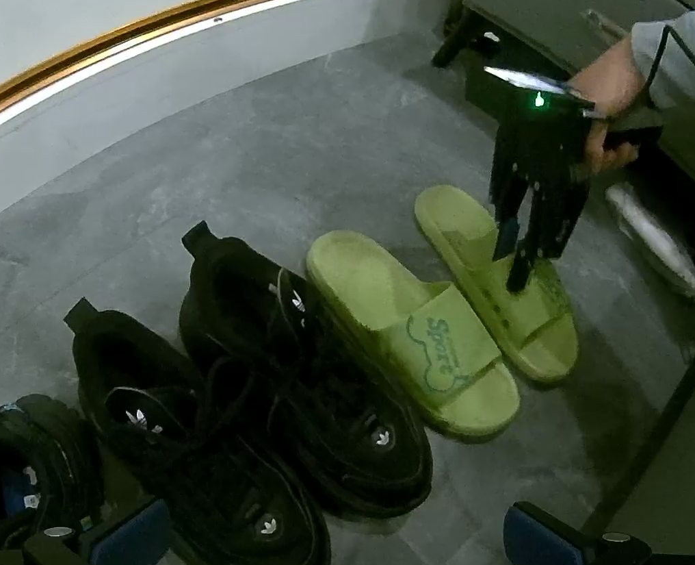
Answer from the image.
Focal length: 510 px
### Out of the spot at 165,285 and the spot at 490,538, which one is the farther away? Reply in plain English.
Of the spot at 165,285 and the spot at 490,538, the one farther from the camera is the spot at 165,285.

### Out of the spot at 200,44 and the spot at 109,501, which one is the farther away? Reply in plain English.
Of the spot at 200,44 and the spot at 109,501, the one farther from the camera is the spot at 200,44.

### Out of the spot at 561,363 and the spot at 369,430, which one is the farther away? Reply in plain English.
Of the spot at 561,363 and the spot at 369,430, the one farther from the camera is the spot at 561,363.

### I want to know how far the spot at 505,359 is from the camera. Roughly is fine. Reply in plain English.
Measured from the camera, the spot at 505,359 is 45 centimeters away.

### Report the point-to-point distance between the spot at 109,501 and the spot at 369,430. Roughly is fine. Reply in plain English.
The straight-line distance between the spot at 109,501 and the spot at 369,430 is 22 centimeters.

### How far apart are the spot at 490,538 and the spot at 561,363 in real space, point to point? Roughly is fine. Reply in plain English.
The real-world distance between the spot at 490,538 and the spot at 561,363 is approximately 17 centimeters.

